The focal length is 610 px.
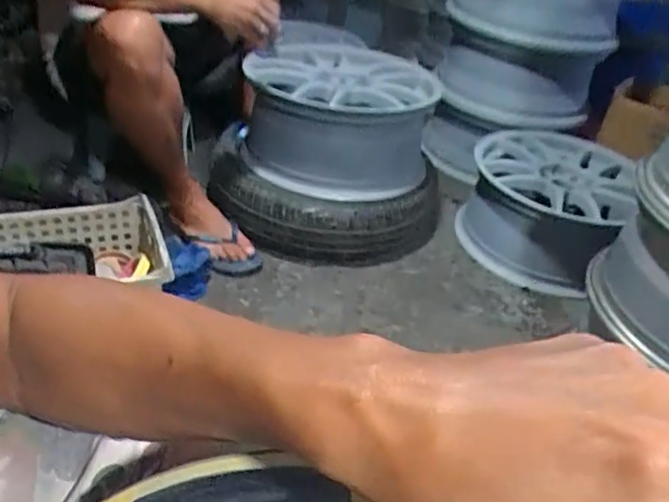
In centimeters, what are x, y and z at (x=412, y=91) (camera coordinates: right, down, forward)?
(20.2, -41.4, 159.3)

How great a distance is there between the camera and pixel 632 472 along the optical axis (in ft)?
0.52

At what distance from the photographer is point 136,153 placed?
1269 mm

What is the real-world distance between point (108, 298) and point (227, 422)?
0.363ft

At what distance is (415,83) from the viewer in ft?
5.25

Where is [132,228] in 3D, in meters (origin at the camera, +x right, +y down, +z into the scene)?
(-0.412, -0.046, 1.250)

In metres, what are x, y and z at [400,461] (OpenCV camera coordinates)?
(0.019, 0.062, 0.181)

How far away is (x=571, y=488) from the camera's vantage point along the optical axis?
0.534 feet

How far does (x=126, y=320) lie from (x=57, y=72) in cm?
127.8

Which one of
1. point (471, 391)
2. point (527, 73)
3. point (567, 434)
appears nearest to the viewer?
point (567, 434)

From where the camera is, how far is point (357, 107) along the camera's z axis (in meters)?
1.42

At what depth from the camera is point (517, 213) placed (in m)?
1.47

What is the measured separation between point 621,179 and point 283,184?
817mm

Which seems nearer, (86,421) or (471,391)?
(471,391)

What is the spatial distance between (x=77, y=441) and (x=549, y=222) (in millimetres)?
1241

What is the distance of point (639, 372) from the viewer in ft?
0.60

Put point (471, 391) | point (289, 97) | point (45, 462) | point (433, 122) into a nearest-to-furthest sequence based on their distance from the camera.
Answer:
point (471, 391) → point (45, 462) → point (289, 97) → point (433, 122)

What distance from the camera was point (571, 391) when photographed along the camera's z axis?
183 millimetres

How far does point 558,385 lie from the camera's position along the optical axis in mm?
185

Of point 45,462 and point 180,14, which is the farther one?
point 180,14

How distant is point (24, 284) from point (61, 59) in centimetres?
113.6

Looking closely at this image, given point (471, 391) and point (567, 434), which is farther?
point (471, 391)
